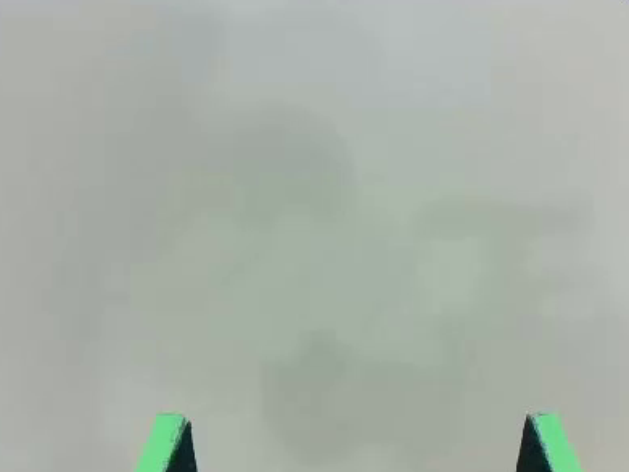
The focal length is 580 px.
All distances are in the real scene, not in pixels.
Distance, the spot at pixel [383, 421] to the spot at pixel [372, 276]?

6.7 centimetres

Distance, the spot at pixel [357, 197] to the spot at pixel [618, 390]?

17.4 centimetres

Distance, the spot at pixel [113, 99] to the spot at pixel [171, 207]?

6.2 centimetres

